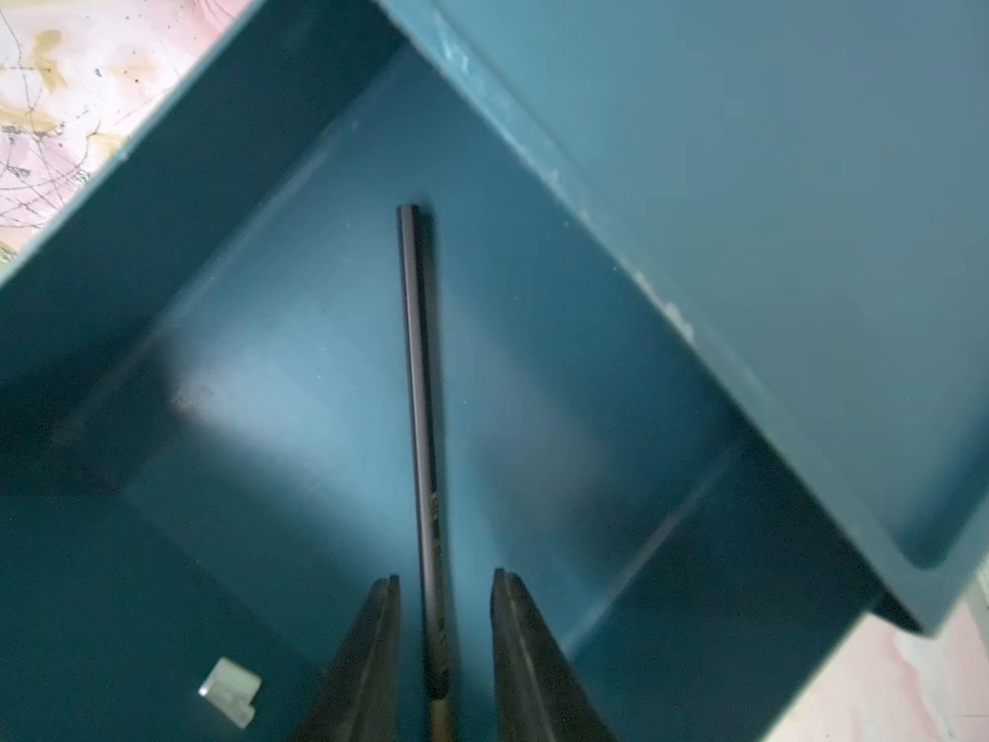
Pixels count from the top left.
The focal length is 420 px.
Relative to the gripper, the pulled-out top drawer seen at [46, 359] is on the left.
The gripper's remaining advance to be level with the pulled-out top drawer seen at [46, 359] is 1.2 inches.
